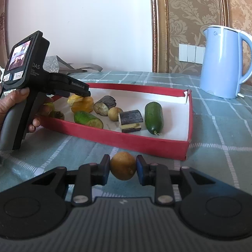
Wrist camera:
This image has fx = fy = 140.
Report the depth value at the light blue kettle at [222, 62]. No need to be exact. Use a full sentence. From where the picture was taken, the light blue kettle at [222, 62] is about 338 millimeters away.
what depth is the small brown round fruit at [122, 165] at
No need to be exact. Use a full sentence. The z-distance from the camera to the small brown round fruit at [122, 165] is 125 millimeters.
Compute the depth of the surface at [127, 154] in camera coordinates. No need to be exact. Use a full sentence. In camera coordinates, the surface at [127, 154] has a depth of 133 millimeters.
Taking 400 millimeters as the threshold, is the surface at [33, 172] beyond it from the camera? No
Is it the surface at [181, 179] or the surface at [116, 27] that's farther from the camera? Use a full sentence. In this photo, of the surface at [181, 179] and the surface at [116, 27], the more distant one is the surface at [116, 27].
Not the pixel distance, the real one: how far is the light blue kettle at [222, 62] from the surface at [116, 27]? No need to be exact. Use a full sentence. distance from the light blue kettle at [222, 62] to the surface at [116, 27] is roughly 608 millimeters
